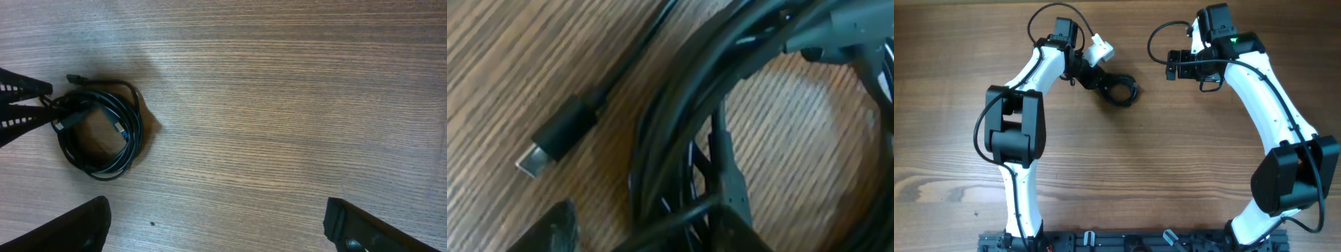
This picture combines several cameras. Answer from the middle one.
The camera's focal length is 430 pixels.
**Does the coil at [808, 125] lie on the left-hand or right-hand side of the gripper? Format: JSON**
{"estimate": "right"}

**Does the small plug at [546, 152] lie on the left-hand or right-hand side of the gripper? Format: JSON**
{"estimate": "left"}

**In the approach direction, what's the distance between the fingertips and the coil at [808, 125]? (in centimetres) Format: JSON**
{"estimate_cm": 4.7}

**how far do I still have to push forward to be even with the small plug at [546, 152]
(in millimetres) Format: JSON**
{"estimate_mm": 20}

